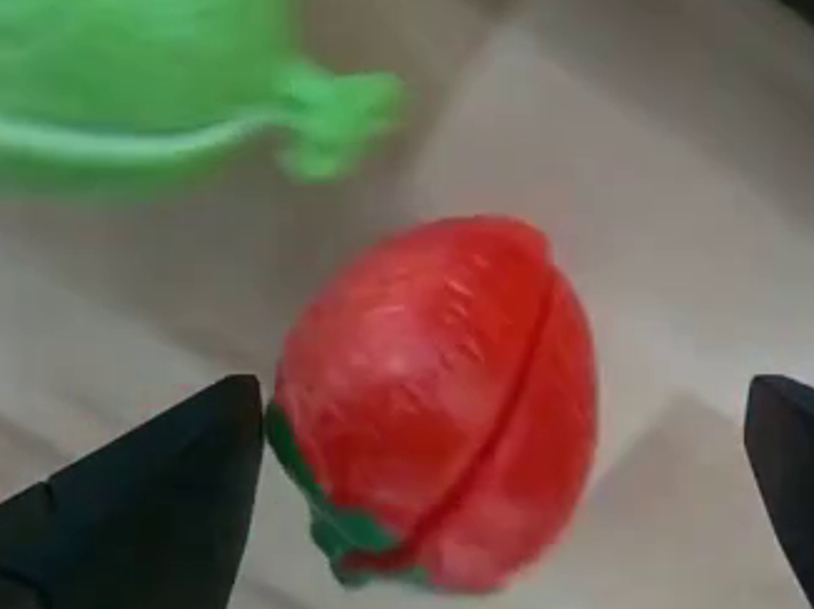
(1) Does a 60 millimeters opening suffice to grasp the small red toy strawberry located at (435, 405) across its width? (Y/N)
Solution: Y
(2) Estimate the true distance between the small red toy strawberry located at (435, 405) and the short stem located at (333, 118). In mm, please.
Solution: 38 millimeters
